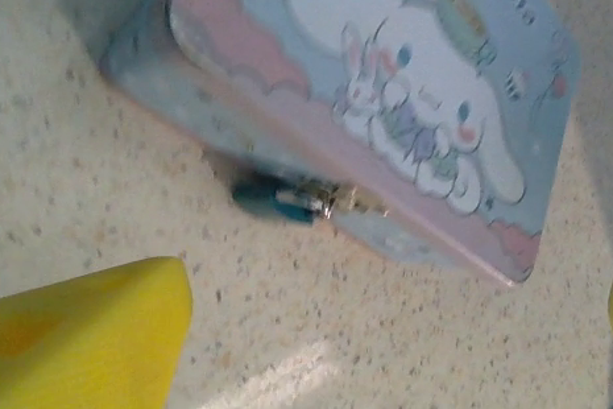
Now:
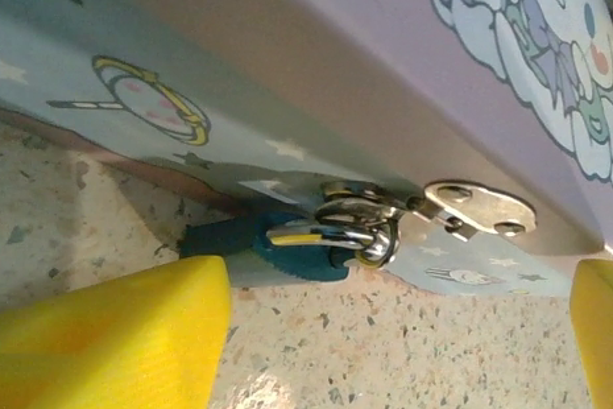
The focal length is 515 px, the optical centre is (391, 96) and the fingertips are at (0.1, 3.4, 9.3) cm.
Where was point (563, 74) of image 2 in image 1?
[420, 142]
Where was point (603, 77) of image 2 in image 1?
[464, 145]
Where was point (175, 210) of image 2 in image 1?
[233, 170]
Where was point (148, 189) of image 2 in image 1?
[222, 160]
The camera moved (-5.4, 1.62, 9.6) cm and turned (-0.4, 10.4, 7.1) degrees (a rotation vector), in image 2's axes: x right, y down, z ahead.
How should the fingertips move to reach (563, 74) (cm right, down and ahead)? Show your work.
Match in image 1: (420, 142)
Lens distortion: small
Corrected for the turn = (420, 142) rotated by (0.4, -10.4, -7.1) degrees = (332, 140)
Disparity in x = 332 - 563 = -231 px
Pixels from centre = 332 - 391 = -59 px
Depth = (focal length * move right - pixels from centre * move ahead) / disparity = (515 * (-5.4) - (-59) * 9.6) / (-231) = (-2781 - (-566.4)) / (-231) = -2214.6 / (-231) = 9.6 cm
Right of the camera = (x - centre x) * depth / focal length = (563 - 391) * 9.6 / 515 = 3.2 cm
Down from the camera = (y - centre y) * depth / focal length = (74 - 96) * 9.6 / 515 = -0.4 cm
Offset = (right, down, depth) - fingertips = (3.2, -0.4, 9.6) - (0.1, 3.4, 9.3) = (3.1, -3.8, 0.3) cm
Between the fingers? no
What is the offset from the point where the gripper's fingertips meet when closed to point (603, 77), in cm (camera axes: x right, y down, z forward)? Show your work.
Match in image 1: (464, 145)
Lens distortion: small
Corrected for the turn = (464, 145) rotated by (0.4, -10.4, -7.1) degrees = (375, 137)
Disparity in x = 375 - 603 = -228 px
Pixels from centre = 375 - 391 = -16 px
Depth = (focal length * move right - pixels from centre * move ahead) / disparity = (515 * (-5.4) - (-16) * 9.6) / (-228) = (-2781 - (-153.6)) / (-228) = -2627.4 / (-228) = 11.5 cm
Right of the camera = (x - centre x) * depth / focal length = (603 - 391) * 11.5 / 515 = 4.7 cm
Down from the camera = (y - centre y) * depth / focal length = (77 - 96) * 11.5 / 515 = -0.4 cm
Offset = (right, down, depth) - fingertips = (4.7, -0.4, 11.5) - (0.1, 3.4, 9.3) = (4.6, -3.8, 2.2) cm
Between the fingers? no
